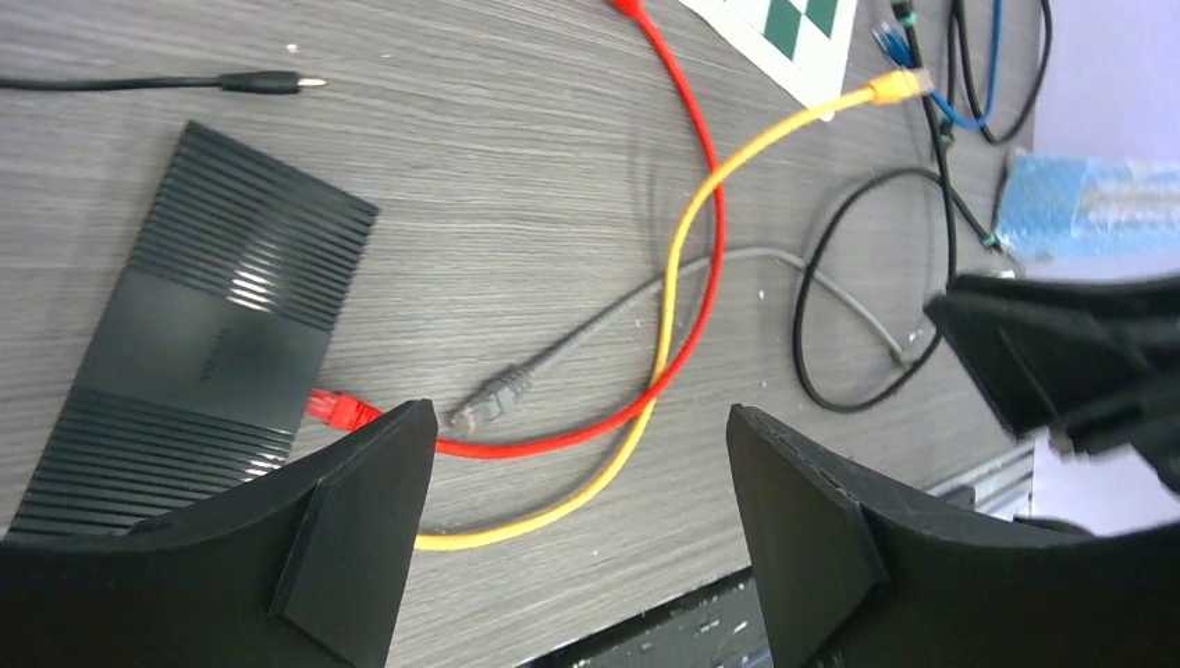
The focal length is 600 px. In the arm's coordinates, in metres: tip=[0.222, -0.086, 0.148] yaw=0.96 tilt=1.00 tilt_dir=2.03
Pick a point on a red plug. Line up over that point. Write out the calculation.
Red plug: pixel (337, 409)
Where the gripper would land: (389, 367)
Gap right in the picture ≈ -0.027 m
Gap up in the picture ≈ -0.014 m
Picture right, in the arm's axes = (cos(yaw), sin(yaw)) = (cos(0.96), sin(0.96)) = (0.574, 0.819)
Picture up, in the arm's axes = (-sin(yaw), cos(yaw)) = (-0.819, 0.574)
Move = gap right · picture right + gap up · picture up = -0.027 · (0.574, 0.819) + (-0.014) · (-0.819, 0.574) = (-0.004, -0.030) m
New position = tip + move = (0.222, -0.086) + (-0.004, -0.030) = (0.218, -0.116) m
Distance to move = √((-0.004)² + (-0.030)²) = 0.030 m
Lined up already (within 0.02 m)? 0.030 ≥ 0.02, so no
